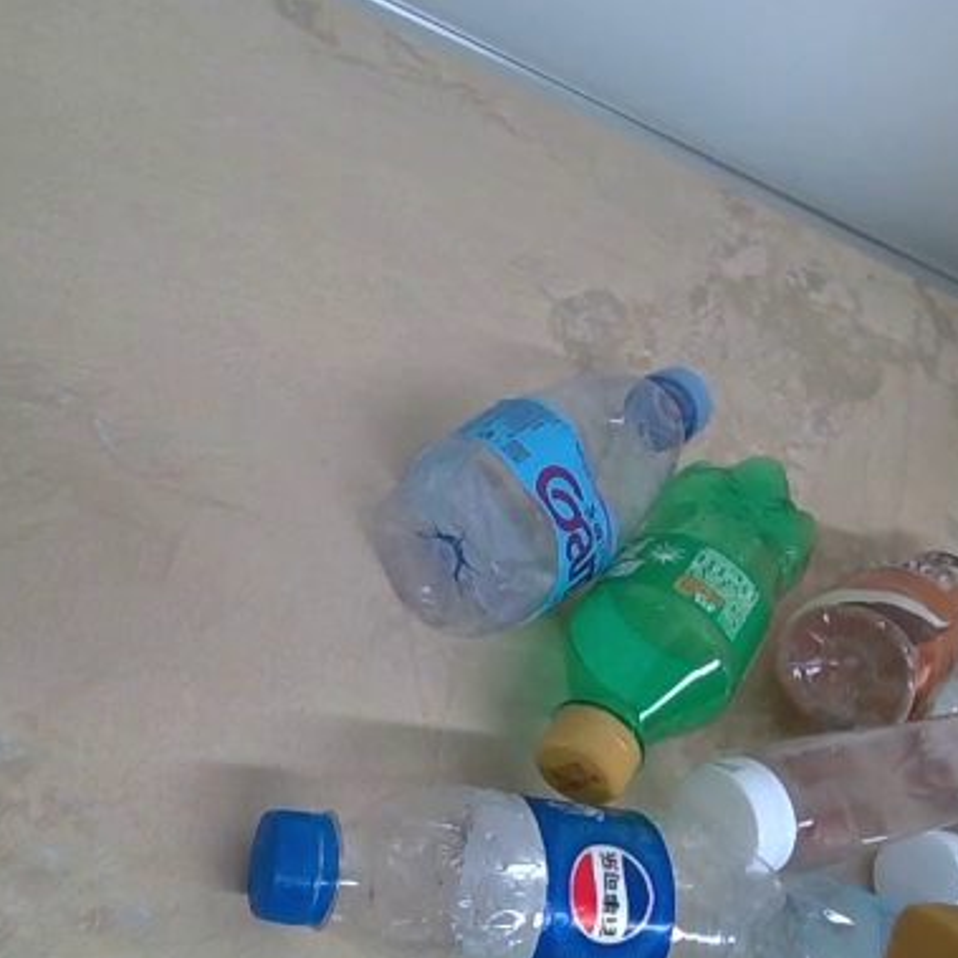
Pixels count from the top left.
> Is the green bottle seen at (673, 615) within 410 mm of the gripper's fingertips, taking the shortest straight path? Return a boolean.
True
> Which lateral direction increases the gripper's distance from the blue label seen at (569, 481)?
Left.
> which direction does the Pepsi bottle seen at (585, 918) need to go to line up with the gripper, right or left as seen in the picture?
Left.
